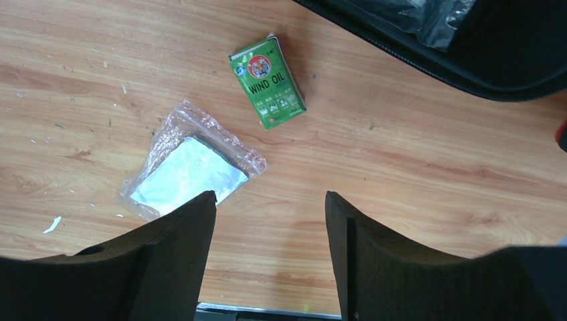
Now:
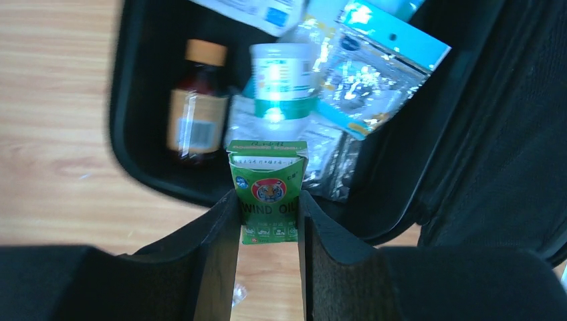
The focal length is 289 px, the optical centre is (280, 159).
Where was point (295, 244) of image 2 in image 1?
[343, 110]
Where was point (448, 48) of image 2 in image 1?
out of view
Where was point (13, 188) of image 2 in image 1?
out of view
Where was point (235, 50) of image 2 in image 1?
out of view
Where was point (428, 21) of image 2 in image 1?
out of view
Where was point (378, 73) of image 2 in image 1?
out of view
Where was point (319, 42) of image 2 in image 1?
out of view
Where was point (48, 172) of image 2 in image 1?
out of view
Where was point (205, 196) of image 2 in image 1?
out of view
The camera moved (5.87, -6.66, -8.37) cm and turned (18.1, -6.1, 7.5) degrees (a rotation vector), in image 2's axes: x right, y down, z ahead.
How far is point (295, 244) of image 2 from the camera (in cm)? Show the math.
Match in image 1: (343, 110)
Lens distortion: small
Corrected for the turn = (343, 110) rotated by (-18.1, 6.1, -7.5) degrees = (375, 192)
Shift in x = 375 - 295 = 80 px
Pixels from centre = 375 - 280 = 95 px
Depth = (focal length * move right - pixels from centre * move ahead) / shift = (289 * 5.87 - 95 * (-8.37)) / 80 = (1696.43 - (-795.15)) / 80 = 2491.58 / 80 = 31.1 cm
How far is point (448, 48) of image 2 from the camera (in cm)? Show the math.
Match in image 1: out of view, so can't triangulate
Depth by eye ~ 20.4 cm
